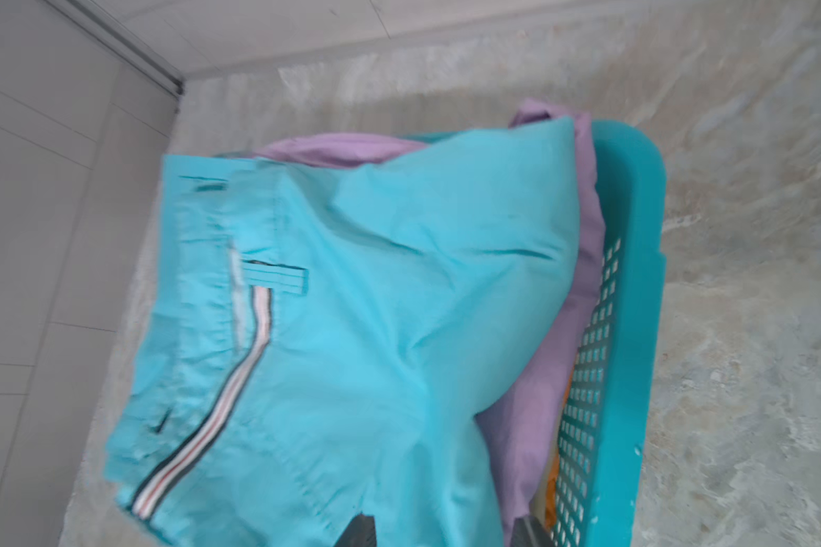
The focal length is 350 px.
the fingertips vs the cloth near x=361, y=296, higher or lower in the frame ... lower
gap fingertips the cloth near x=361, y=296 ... 116 millimeters
